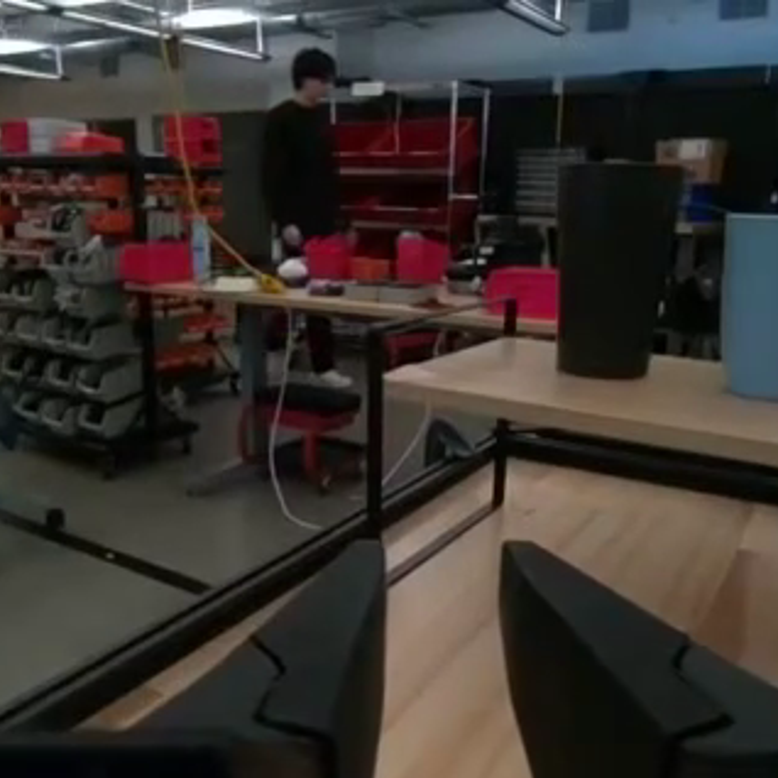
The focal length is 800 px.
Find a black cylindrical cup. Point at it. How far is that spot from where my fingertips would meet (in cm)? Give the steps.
Where the fingertips would meet: pixel (458, 586), depth ≈ 11.0 cm
Black cylindrical cup: pixel (620, 196), depth ≈ 46.3 cm
Ahead = object depth − fingertip depth = 46.3 − 11.0 = 35.3 cm
Right of the fingertips ≈ 12.8 cm
Down from the fingertips ≈ -16.7 cm
Total distance = √(ahead² + right² + down²) = √(35.3² + 12.8² + (-16.7)²) = 41.1 cm
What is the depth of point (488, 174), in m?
4.242
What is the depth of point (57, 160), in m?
2.834
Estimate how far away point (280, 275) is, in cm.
274.0
